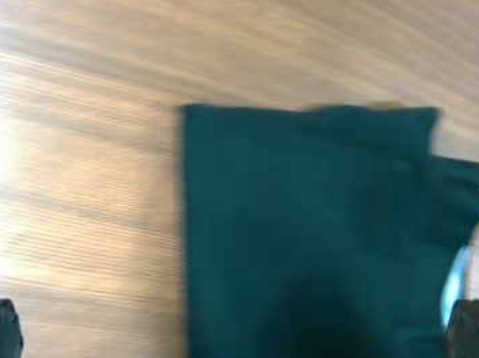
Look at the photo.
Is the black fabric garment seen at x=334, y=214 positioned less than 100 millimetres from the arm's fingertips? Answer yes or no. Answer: No.
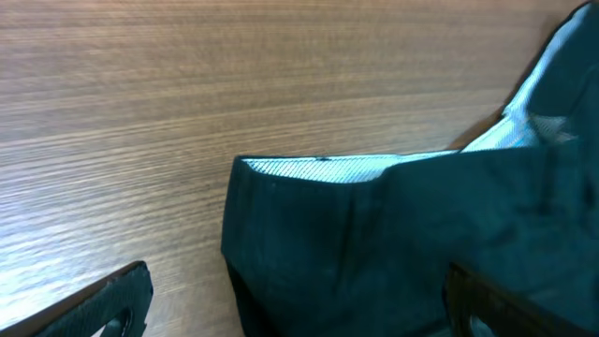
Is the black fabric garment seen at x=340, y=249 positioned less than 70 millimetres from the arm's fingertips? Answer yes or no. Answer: No.
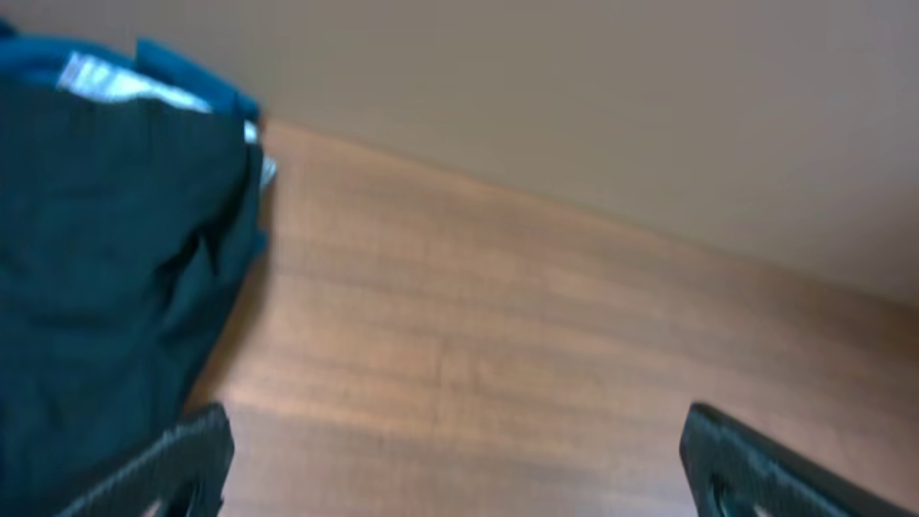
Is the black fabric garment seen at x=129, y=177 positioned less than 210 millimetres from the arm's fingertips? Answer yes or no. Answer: No.
